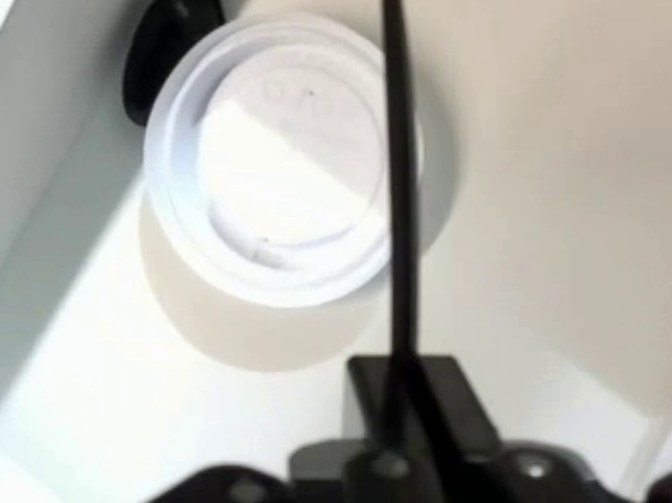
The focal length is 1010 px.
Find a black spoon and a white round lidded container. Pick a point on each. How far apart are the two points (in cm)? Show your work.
Black spoon: pixel (180, 32), depth ≈ 33.4 cm
White round lidded container: pixel (282, 158), depth ≈ 33.4 cm
Gap in the image plane ≈ 5.3 cm
Depth gap = 33.4 − 33.4 = 0.0 cm
Distance = √(gap in the image plane² + depth gap²) = √(5.3² + 0.0²) = 5.3 cm
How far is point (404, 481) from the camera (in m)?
0.126
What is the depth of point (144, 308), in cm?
36.8
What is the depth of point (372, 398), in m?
0.151
